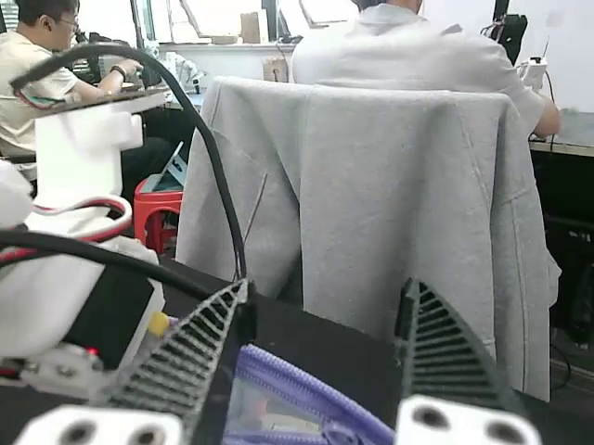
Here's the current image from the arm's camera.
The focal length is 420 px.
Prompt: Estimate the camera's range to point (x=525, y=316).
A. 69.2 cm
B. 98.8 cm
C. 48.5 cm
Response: C

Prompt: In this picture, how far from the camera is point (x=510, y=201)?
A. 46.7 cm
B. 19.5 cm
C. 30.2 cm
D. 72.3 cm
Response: A

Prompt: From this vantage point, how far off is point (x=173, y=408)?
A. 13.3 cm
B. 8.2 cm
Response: B

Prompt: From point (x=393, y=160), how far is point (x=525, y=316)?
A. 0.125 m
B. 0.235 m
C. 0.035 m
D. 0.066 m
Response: B

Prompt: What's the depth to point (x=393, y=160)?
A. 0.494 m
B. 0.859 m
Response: A

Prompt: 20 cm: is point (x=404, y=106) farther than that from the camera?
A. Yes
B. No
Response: A

